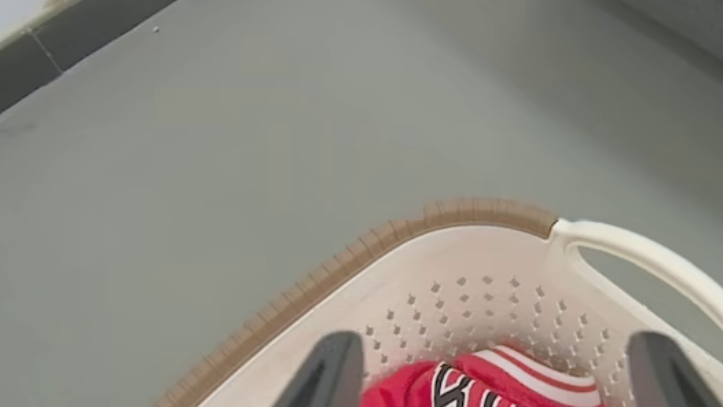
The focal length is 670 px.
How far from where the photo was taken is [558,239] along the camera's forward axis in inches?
11.59

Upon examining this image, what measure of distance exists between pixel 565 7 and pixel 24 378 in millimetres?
545

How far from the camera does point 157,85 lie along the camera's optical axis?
2.191 ft

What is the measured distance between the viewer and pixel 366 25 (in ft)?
2.187

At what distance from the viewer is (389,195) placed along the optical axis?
1.828 feet

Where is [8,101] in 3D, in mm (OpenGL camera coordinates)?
(-302, 86, -678)

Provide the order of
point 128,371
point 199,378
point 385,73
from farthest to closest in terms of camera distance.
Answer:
point 385,73, point 128,371, point 199,378

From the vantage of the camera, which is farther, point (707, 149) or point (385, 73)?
point (385, 73)

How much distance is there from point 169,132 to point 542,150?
1.045ft

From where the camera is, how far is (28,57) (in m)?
0.670

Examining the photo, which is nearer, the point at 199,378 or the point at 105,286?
the point at 199,378

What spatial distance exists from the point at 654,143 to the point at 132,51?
481 mm

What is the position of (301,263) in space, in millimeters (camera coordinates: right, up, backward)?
(-44, -46, -536)

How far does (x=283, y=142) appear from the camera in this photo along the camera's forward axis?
0.607 m

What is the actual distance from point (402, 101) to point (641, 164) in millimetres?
213

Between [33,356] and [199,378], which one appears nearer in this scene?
[199,378]

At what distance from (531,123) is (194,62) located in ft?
1.024

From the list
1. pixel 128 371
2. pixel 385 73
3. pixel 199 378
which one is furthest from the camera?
pixel 385 73

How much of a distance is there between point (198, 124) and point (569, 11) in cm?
34.9

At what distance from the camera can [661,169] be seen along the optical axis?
20.47 inches

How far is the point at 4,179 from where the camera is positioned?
0.638 meters

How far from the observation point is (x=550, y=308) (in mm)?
331

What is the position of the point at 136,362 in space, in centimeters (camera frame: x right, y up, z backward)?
(-16.0, -11.6, -51.9)
